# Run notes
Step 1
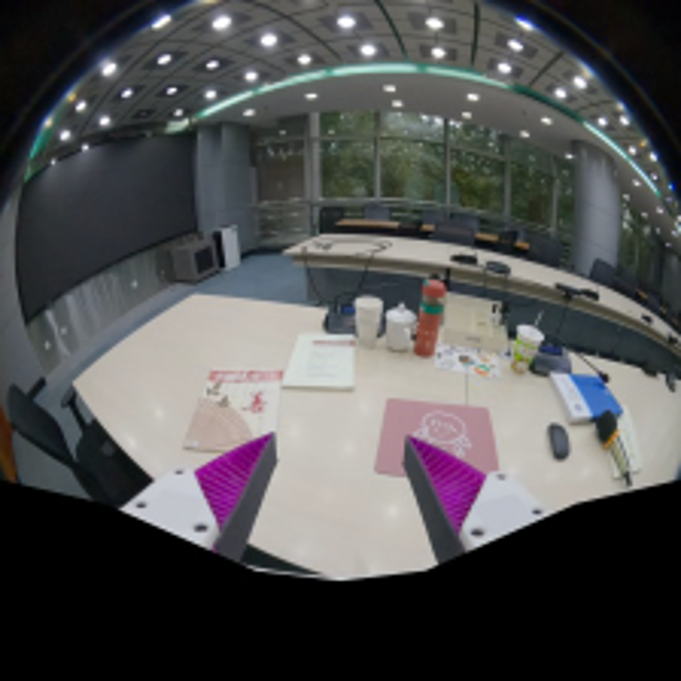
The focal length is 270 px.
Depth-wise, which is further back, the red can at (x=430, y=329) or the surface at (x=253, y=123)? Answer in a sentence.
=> When the red can at (x=430, y=329) and the surface at (x=253, y=123) are compared by camera distance, the farther is the surface at (x=253, y=123).
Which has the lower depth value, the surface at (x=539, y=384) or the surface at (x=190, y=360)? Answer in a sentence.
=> Of the surface at (x=539, y=384) and the surface at (x=190, y=360), the camera is closer to the surface at (x=539, y=384).
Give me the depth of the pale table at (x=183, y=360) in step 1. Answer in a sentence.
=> The distance from the camera to the pale table at (x=183, y=360) in step 1 is 0.77 meters.
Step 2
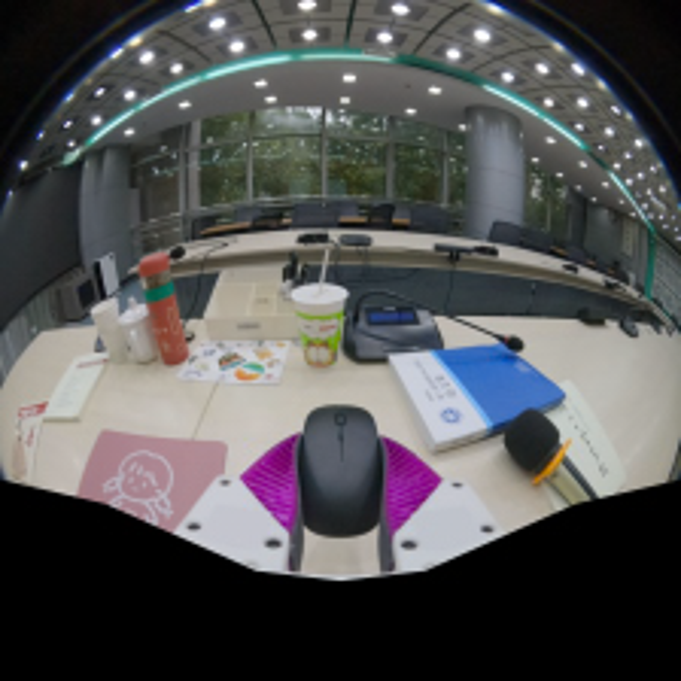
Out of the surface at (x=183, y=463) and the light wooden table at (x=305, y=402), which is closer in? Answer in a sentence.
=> Of the two, the surface at (x=183, y=463) and the light wooden table at (x=305, y=402), the one nearest the camera is the surface at (x=183, y=463).
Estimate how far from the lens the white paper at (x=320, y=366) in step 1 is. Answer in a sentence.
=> The depth of the white paper at (x=320, y=366) in step 1 is 0.72 meters.
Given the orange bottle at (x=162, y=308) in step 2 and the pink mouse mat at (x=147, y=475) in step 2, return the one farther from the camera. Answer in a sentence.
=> From the camera's viewpoint, the farther of the orange bottle at (x=162, y=308) in step 2 and the pink mouse mat at (x=147, y=475) in step 2 is the orange bottle.
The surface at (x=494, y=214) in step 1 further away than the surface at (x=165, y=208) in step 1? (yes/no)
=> yes
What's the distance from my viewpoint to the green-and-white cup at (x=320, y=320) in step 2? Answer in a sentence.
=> The green-and-white cup at (x=320, y=320) in step 2 appears at a camera distance of 0.41 meters.
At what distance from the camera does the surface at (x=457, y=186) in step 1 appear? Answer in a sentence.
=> The camera sees the surface at (x=457, y=186) in step 1 at a depth of 4.13 meters.
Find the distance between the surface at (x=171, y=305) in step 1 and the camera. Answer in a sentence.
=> The surface at (x=171, y=305) in step 1 lies at roughly 3.08 meters from the camera.
